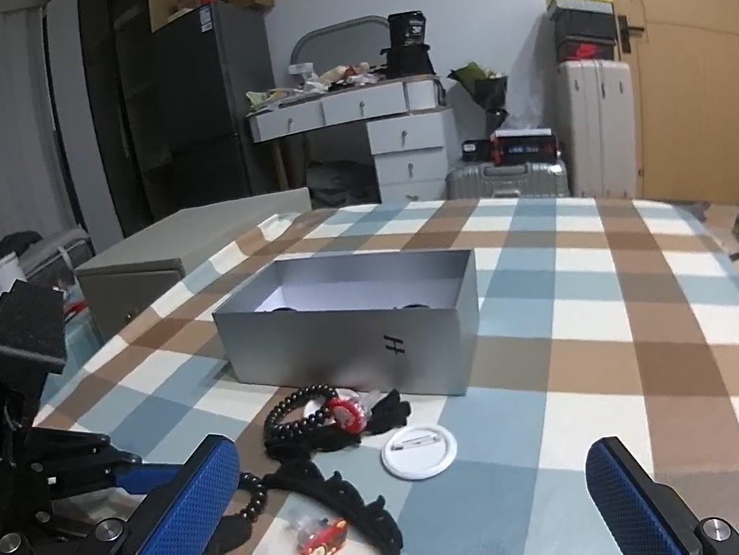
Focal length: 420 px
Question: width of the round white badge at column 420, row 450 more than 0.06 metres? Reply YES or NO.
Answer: NO

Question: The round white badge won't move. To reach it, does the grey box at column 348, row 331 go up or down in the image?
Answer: down

